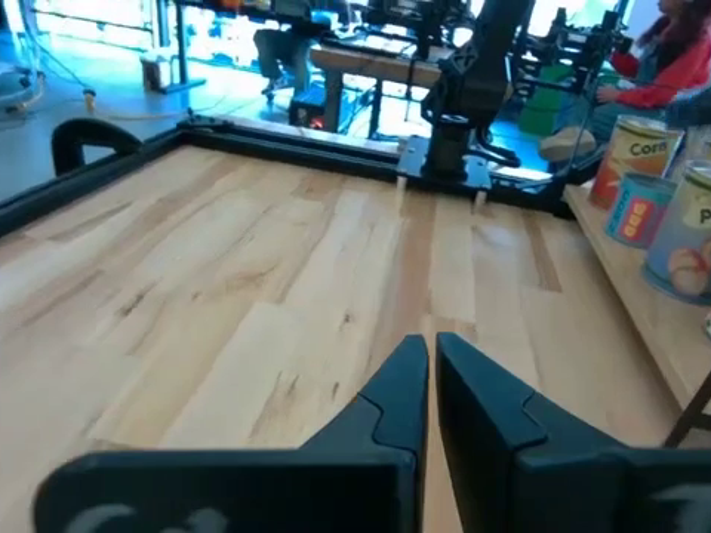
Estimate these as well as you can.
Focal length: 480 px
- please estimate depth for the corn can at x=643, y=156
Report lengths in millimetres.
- Its depth is about 491 mm.
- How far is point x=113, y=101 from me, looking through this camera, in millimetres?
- 3628 mm, roughly.
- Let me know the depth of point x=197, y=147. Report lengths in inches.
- 27.1 in.
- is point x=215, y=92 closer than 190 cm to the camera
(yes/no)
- No
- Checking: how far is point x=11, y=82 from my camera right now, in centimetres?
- Looks like 349.7 cm.
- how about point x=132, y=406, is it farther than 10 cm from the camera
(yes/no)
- Yes
